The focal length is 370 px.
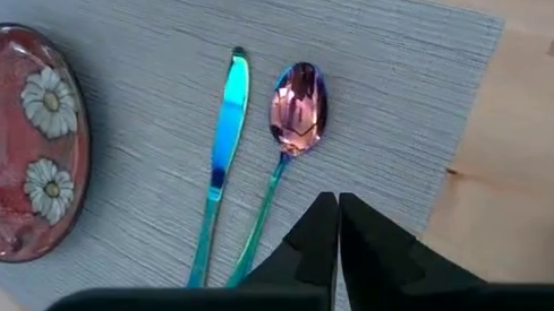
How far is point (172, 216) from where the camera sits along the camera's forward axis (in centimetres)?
29.4

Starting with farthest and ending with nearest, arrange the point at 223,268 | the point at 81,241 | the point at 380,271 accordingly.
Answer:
the point at 81,241
the point at 223,268
the point at 380,271

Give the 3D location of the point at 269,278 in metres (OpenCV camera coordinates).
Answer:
(-0.001, 0.020, 0.060)

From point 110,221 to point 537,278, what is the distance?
31.2 centimetres

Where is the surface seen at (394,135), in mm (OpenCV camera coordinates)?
(75, -13, 226)

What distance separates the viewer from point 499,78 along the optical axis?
0.662 feet

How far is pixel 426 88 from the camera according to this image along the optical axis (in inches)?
8.57

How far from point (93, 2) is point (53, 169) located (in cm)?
14.8

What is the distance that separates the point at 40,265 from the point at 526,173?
40.1 cm

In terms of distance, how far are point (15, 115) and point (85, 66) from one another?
0.297 feet

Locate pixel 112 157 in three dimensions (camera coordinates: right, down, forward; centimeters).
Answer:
(-13.6, 0.2, 31.7)

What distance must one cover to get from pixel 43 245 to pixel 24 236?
0.04 m

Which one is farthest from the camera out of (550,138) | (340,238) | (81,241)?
(81,241)

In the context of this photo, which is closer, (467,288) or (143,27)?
(467,288)

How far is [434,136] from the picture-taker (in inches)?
8.53

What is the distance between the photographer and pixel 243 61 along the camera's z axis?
0.27 metres

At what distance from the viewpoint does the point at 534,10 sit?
0.19m

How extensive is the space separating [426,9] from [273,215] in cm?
16.8

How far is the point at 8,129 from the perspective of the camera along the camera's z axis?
0.36m

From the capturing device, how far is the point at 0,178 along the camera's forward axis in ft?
1.20

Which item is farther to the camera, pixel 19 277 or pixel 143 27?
pixel 19 277

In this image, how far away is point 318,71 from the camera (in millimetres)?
225

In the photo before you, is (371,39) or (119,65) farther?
(119,65)
